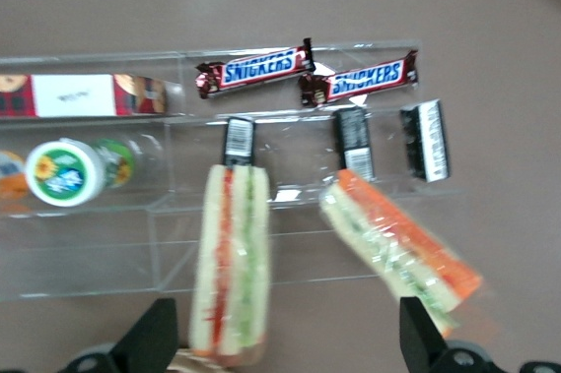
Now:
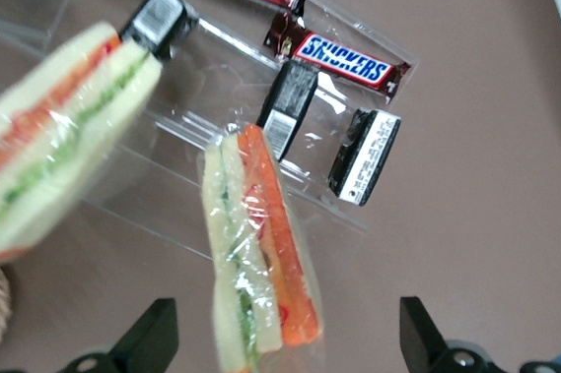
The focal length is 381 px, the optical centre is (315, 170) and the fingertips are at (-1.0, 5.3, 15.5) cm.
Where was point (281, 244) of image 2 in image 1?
[416, 237]
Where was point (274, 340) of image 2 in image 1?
[454, 299]
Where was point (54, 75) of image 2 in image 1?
[215, 216]
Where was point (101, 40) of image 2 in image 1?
[221, 178]
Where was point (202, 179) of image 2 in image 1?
[332, 225]
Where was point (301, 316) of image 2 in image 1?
[460, 275]
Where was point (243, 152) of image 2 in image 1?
[349, 192]
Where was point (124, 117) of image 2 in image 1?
[266, 216]
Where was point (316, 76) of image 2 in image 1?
[362, 109]
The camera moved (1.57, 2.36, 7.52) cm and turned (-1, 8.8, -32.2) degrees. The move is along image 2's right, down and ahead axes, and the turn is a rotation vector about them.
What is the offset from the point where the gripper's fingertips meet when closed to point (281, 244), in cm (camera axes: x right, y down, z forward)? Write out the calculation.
Match in image 1: (416, 237)
Lens distortion: small
Corrected for the turn = (416, 237) rotated by (1, -8.8, 32.2) degrees = (310, 256)
Parallax in x = 310 - 281 = 29 px
Pixels from centre = 310 - 315 = -5 px
Depth = (focal length · move right - pixels from centre · move ahead) / parallax = (381 · 1.57 - (-5) · 7.52) / 29 = (598.17 - (-37.6)) / 29 = 635.77 / 29 = 21.9 cm
Right of the camera = (x - centre x) · depth / focal length = (281 - 315) · 21.9 / 381 = -2.0 cm
Down from the camera = (y - centre y) · depth / focal length = (244 - 170) · 21.9 / 381 = 4.3 cm
From the fingertips = (right, down, depth) - fingertips = (-2.0, 4.3, 21.9) - (-1.0, 5.3, 15.5) = (-1.0, -1.0, 6.4) cm
Between the fingers? no
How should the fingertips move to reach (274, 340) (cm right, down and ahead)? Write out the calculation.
Match in image 1: (454, 299)
Lens distortion: small
Corrected for the turn = (454, 299) rotated by (1, -8.8, 32.2) degrees = (309, 325)
Parallax in x = 309 - 274 = 35 px
Pixels from centre = 309 - 315 = -6 px
Depth = (focal length · move right - pixels from centre · move ahead) / parallax = (381 · 1.57 - (-6) · 7.52) / 35 = (598.17 - (-45.12)) / 35 = 643.29 / 35 = 18.4 cm
Right of the camera = (x - centre x) · depth / focal length = (274 - 315) · 18.4 / 381 = -2.0 cm
Down from the camera = (y - centre y) · depth / focal length = (340 - 170) · 18.4 / 381 = 8.2 cm
From the fingertips = (right, down, depth) - fingertips = (-2.0, 8.2, 18.4) - (-1.0, 5.3, 15.5) = (-1.0, 2.9, 2.9) cm
Between the fingers? no
